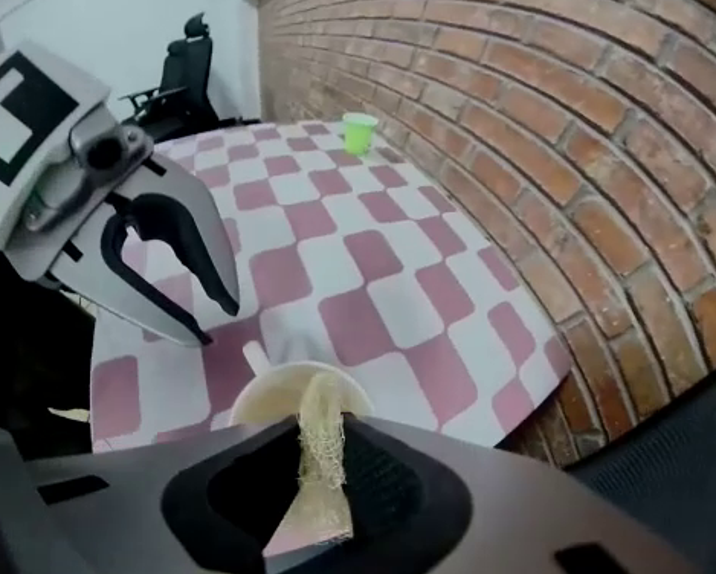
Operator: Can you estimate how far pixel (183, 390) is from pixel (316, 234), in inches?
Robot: 10.1 inches.
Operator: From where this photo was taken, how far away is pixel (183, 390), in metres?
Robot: 0.172 metres.
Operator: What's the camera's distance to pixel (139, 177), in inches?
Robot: 3.6 inches.
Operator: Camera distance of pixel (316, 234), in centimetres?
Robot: 32.3 centimetres.
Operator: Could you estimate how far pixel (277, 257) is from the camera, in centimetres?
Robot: 28.6 centimetres.
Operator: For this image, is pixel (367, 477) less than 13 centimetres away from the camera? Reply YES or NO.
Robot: YES.
